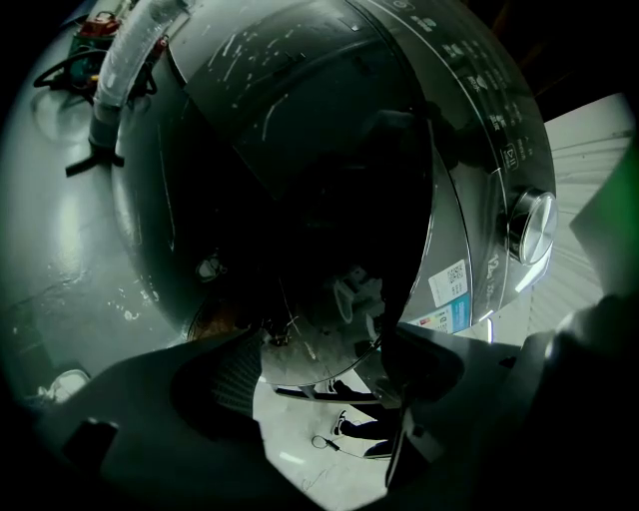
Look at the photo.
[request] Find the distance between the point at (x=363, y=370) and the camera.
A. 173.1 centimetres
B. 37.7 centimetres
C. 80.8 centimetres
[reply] B. 37.7 centimetres
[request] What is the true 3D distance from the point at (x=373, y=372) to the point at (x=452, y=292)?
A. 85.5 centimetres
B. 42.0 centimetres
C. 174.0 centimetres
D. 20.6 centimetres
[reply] B. 42.0 centimetres
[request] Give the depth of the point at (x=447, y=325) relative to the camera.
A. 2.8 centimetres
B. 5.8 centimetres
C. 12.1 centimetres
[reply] C. 12.1 centimetres
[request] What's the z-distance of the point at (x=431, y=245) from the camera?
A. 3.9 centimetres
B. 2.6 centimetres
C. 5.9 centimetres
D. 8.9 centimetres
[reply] D. 8.9 centimetres
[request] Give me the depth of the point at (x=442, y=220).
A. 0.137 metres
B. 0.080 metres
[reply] B. 0.080 metres
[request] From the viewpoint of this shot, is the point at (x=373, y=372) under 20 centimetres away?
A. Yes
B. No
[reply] B. No
